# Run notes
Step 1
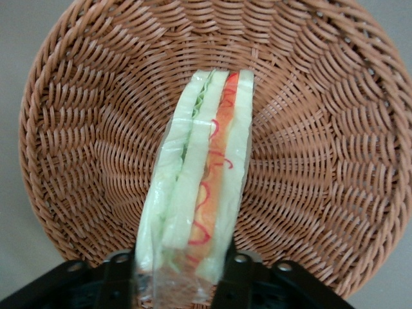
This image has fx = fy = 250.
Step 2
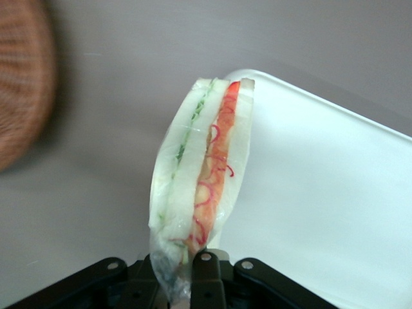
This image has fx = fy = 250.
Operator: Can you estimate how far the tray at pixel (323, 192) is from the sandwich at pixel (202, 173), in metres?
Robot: Straight line: 0.246 m.
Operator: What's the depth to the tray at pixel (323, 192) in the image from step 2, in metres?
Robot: Its depth is about 0.323 m.
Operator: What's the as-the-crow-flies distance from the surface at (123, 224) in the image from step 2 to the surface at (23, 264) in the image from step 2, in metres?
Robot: Around 0.179 m, point to point.
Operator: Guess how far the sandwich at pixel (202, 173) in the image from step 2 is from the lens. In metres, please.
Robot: 0.134 m.
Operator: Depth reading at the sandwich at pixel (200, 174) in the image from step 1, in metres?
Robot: It's 0.140 m away.
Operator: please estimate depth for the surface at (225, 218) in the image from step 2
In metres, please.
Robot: The depth is 0.131 m.
